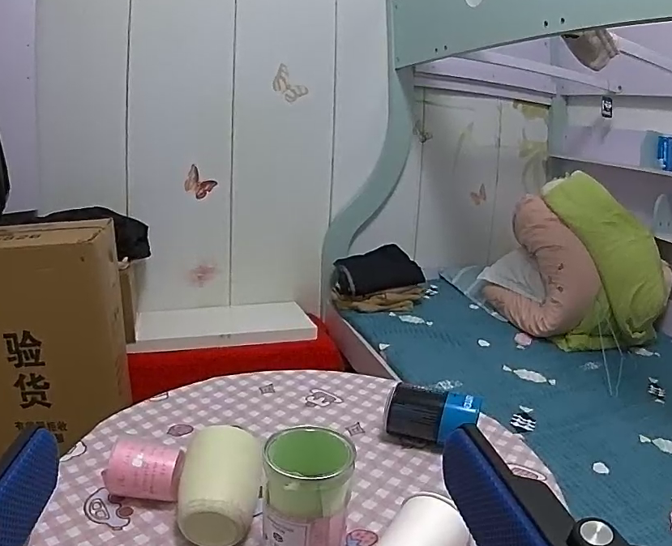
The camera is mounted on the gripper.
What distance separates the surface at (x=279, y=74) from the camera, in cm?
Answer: Approx. 178.9 cm
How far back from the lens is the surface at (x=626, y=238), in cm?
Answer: Approx. 154.9 cm
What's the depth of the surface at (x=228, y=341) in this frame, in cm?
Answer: Approx. 165.7 cm
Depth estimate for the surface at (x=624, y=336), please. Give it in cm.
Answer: Approx. 149.8 cm
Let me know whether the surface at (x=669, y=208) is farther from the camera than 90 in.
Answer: No
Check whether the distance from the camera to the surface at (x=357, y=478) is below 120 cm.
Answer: Yes
